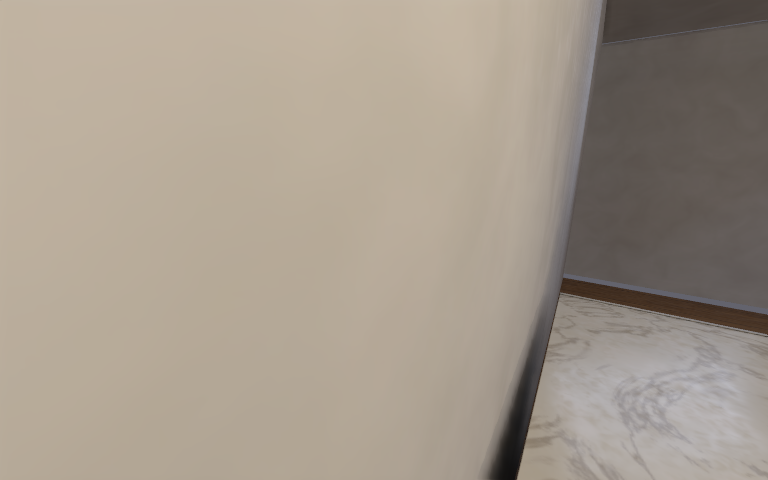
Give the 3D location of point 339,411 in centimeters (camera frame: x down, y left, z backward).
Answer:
(8.8, 2.3, -16.3)

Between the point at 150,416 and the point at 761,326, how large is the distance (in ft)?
17.790

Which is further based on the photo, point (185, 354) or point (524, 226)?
point (524, 226)

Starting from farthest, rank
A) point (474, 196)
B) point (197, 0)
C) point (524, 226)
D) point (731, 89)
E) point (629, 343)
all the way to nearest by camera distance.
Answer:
point (731, 89)
point (629, 343)
point (524, 226)
point (474, 196)
point (197, 0)

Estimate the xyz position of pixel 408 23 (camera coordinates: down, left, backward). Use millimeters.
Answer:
(-113, -13, -165)

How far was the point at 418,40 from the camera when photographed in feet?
0.577

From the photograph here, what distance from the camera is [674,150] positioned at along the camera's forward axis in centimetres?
412.4

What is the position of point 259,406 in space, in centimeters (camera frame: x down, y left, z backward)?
(6.2, 4.6, -11.7)

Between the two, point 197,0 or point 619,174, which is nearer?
point 197,0

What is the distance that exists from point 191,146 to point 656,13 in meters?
5.062

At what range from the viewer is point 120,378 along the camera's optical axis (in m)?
0.078

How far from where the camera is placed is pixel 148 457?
0.087 meters

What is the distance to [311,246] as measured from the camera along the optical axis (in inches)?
5.04

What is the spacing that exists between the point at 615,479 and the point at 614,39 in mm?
5258

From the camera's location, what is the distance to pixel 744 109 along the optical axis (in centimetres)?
374.1

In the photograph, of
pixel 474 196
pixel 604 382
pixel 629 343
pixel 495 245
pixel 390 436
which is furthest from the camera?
pixel 629 343

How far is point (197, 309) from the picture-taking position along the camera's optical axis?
92 mm

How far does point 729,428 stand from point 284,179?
1.159 meters

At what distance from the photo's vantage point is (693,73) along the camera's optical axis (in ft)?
12.844

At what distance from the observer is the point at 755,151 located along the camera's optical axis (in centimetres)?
375.0

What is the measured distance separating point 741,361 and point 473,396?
1.198m

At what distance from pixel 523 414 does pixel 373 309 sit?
163.2cm

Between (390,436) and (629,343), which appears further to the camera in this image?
(629,343)
